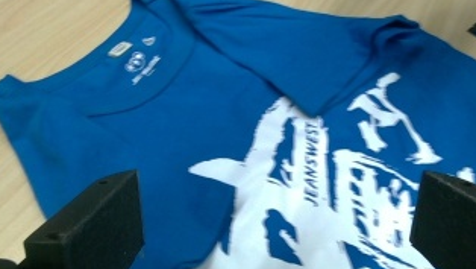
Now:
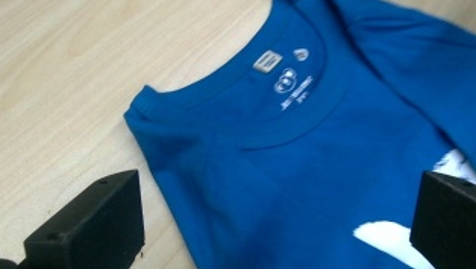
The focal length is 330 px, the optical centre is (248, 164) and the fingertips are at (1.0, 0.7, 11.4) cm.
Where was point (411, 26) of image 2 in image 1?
[239, 8]
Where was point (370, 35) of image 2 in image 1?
[204, 18]
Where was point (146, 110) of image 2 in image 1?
[5, 92]
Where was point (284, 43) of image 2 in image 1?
[137, 35]
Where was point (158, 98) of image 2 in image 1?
[22, 85]
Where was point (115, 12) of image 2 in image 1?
out of view
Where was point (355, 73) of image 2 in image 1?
[195, 49]
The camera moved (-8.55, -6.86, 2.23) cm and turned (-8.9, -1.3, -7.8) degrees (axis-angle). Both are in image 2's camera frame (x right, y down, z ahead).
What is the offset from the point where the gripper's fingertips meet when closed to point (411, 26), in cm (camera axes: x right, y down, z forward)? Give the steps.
Same point in image 1: (239, 8)
Lens distortion: small
Without the rotation = (239, 8) rotated by (8.9, 1.3, 7.8) degrees = (273, -59)
Parallax in x = 273 - 411 = -138 px
Pixels from centre = 273 - 248 = 25 px
Depth = (focal length · move right - pixels from centre · move ahead) / parallax = (330 · (-8.55) - 25 · 2.23) / (-138) = (-2821.5 - 55.75) / (-138) = -2877.25 / (-138) = 20.8 cm
Right of the camera = (x - centre x) · depth / focal length = (411 - 248) · 20.8 / 330 = 10.3 cm
Down from the camera = (y - centre y) · depth / focal length = (26 - 164) · 20.8 / 330 = -8.7 cm
Offset = (right, down, depth) - fingertips = (10.3, -8.7, 20.8) - (1.0, 0.7, 11.4) = (9.3, -9.4, 9.4) cm
If I closed now, would that point be between the fingertips? no
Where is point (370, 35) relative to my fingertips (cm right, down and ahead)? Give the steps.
Same point in image 1: (204, 18)
Lens distortion: small
Without the rotation = (204, 18) rotated by (8.9, 1.3, 7.8) degrees = (234, -53)
Parallax in x = 234 - 370 = -136 px
Pixels from centre = 234 - 248 = -14 px
Depth = (focal length · move right - pixels from centre · move ahead) / parallax = (330 · (-8.55) - (-14) · 2.23) / (-136) = (-2821.5 - (-31.22)) / (-136) = -2790.28 / (-136) = 20.5 cm
Right of the camera = (x - centre x) · depth / focal length = (370 - 248) · 20.5 / 330 = 7.6 cm
Down from the camera = (y - centre y) · depth / focal length = (35 - 164) · 20.5 / 330 = -8.0 cm
Offset = (right, down, depth) - fingertips = (7.6, -8.0, 20.5) - (1.0, 0.7, 11.4) = (6.6, -8.7, 9.1) cm
If I closed now, would that point be between the fingertips? no
